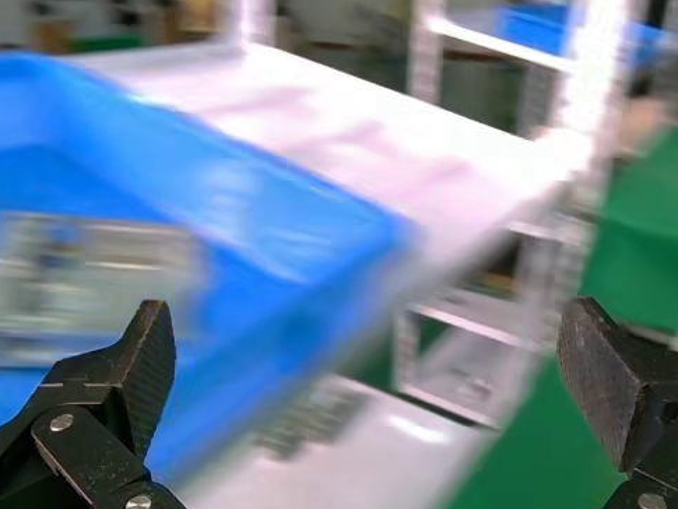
bin pixel: column 148, row 200
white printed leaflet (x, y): white printed leaflet not visible
camera depth of the point at column 126, row 158: 17.4 in
